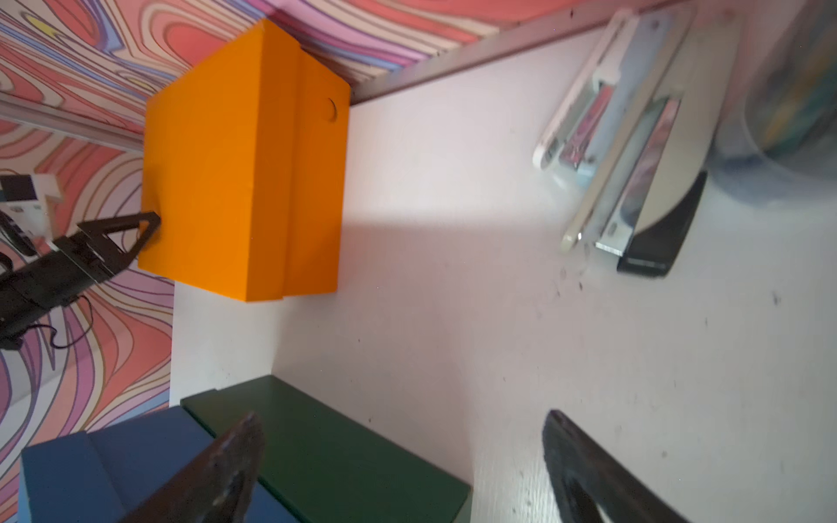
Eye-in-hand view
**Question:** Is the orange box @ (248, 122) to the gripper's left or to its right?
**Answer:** left

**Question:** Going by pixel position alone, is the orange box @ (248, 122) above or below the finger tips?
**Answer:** above

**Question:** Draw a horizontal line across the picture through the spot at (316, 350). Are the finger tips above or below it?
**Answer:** below

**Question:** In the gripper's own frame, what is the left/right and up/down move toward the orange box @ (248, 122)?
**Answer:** 15.8 cm left, 7.3 cm up

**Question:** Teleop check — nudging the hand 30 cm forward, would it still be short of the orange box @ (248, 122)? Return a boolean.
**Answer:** false

